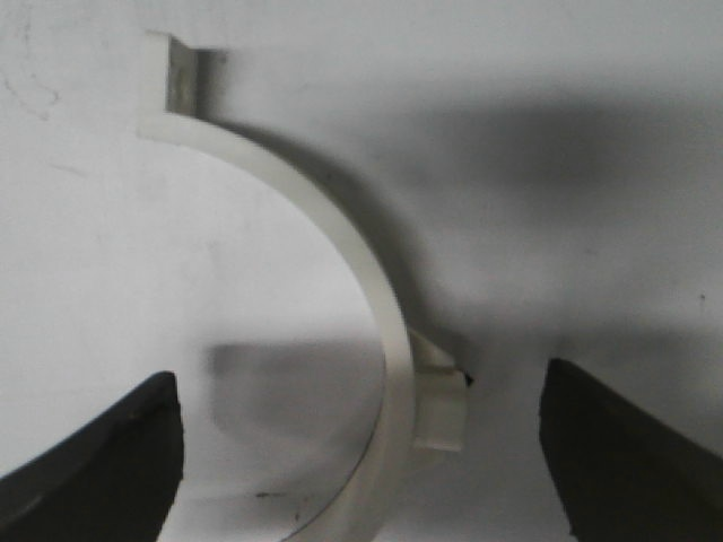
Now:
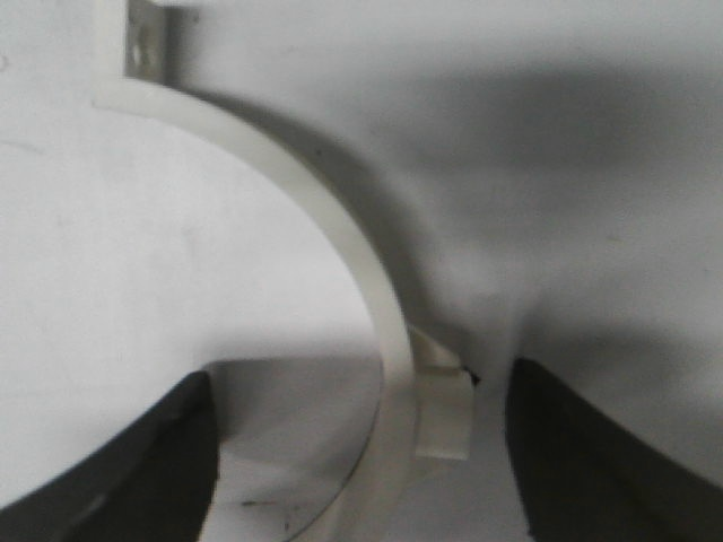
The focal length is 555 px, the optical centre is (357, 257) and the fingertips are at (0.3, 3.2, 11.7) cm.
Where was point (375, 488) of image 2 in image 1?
[379, 475]
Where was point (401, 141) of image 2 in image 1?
[403, 165]
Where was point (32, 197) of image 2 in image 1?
[75, 214]
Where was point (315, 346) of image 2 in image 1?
[323, 344]
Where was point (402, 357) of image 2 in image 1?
[403, 355]
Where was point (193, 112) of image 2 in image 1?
[220, 140]
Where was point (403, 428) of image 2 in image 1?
[404, 421]
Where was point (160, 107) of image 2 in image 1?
[192, 137]
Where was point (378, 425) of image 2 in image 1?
[381, 418]
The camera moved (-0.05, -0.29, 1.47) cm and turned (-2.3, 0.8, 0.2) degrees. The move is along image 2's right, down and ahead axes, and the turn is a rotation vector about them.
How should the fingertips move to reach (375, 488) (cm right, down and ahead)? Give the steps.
In image 1: (379, 475)
Lens distortion: small
Corrected for the turn = (379, 475) rotated by (2.3, -0.8, -0.2) degrees = (372, 450)
Shift in y = 450 - 488 = -38 px
Pixels from centre = 450 - 257 = 193 px
Depth = (focal length * move down - pixels from centre * move ahead) / shift = (555 * (-0.29) - 193 * 1.47) / (-38) = (-160.95 - 283.71) / (-38) = -444.66 / (-38) = 11.7 cm
Right of the camera = (x - centre x) * depth / focal length = (375 - 357) * 11.7 / 555 = 0.4 cm
Down from the camera = (y - centre y) * depth / focal length = (488 - 257) * 11.7 / 555 = 4.9 cm
Offset = (right, down, depth) - fingertips = (0.4, 4.9, 11.7) - (0.3, 3.2, 11.7) = (0.1, 1.7, 0.0) cm
Between the fingers? maybe
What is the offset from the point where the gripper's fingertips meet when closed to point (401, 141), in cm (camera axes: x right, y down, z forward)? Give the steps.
In image 1: (403, 165)
Lens distortion: small
Corrected for the turn = (403, 165) rotated by (2.3, -0.8, -0.2) degrees = (395, 142)
Shift in x = 395 - 401 = -6 px, too small to triangulate
Depth ≈ 12.1 cm
Right of the camera = (x - centre x) * depth / focal length = (401 - 357) * 12.1 / 555 = 1.0 cm
Down from the camera = (y - centre y) * depth / focal length = (141 - 257) * 12.1 / 555 = -2.5 cm
Offset = (right, down, depth) - fingertips = (1.0, -2.5, 12.1) - (0.3, 3.2, 11.7) = (0.7, -5.7, 0.4) cm
Between the fingers? no
